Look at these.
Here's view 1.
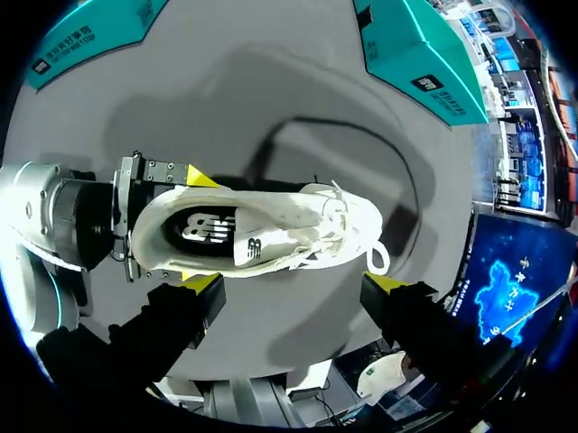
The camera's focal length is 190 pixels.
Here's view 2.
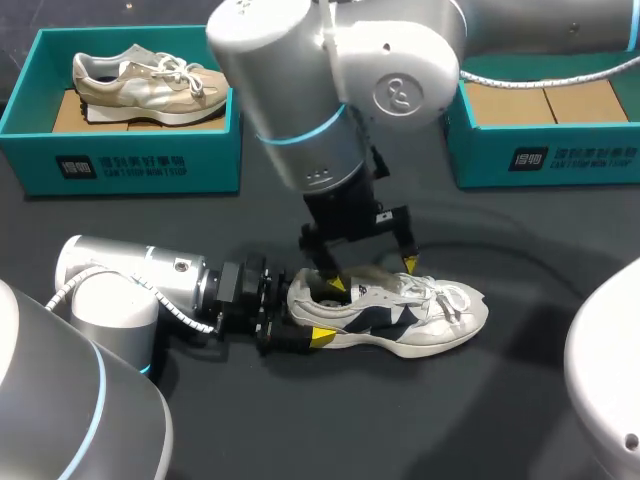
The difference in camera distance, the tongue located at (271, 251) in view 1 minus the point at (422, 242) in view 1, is -8.9 inches.
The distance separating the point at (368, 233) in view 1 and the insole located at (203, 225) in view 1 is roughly 7.6 inches.
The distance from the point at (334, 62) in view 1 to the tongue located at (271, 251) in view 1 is 12.1 inches.
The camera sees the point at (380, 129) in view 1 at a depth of 11.6 inches.
